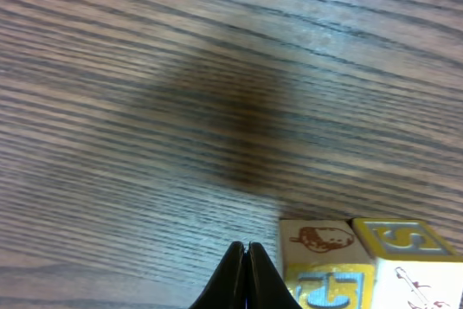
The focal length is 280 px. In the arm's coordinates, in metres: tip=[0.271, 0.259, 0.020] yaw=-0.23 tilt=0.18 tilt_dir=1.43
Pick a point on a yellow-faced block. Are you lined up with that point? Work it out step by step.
Yellow-faced block: pixel (329, 267)
Where the gripper would land: (246, 219)
Offset right in the image ≈ 0.028 m
Offset up in the image ≈ -0.002 m
Image right, in the arm's axes = (cos(yaw), sin(yaw)) = (cos(-0.23), sin(-0.23)) = (0.974, -0.228)
Image up, in the arm's axes = (-sin(yaw), cos(yaw)) = (0.228, 0.974)
Move = offset right × image right + offset up × image up = 0.028 × (0.974, -0.228) + (-0.002) × (0.228, 0.974) = (0.027, -0.008) m
New position = tip + move = (0.271, 0.259) + (0.027, -0.008) = (0.298, 0.251) m
Distance to move = √(0.027² + (-0.008)²) = 0.028 m
Lined up (within 0.02 m)? 0.028 ≥ 0.02, so no
